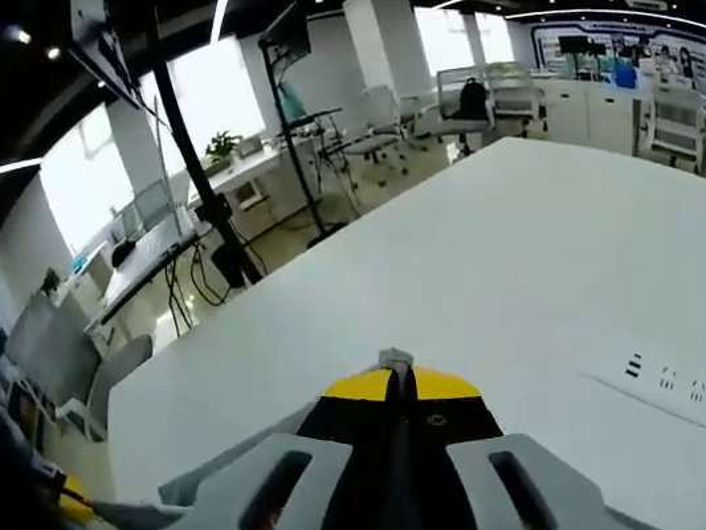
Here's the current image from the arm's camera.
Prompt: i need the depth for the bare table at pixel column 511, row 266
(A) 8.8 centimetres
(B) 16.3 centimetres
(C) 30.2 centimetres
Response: C

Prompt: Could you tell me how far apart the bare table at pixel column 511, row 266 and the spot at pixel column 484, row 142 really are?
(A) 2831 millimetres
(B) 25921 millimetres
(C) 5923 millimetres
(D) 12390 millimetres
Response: A

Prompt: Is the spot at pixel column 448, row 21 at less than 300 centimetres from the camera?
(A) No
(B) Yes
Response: A

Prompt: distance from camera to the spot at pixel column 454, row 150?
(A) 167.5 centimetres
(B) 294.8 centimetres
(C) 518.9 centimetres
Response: B

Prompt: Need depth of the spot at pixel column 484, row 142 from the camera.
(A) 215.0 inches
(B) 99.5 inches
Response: B

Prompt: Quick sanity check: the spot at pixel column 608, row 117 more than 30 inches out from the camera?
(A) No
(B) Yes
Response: B

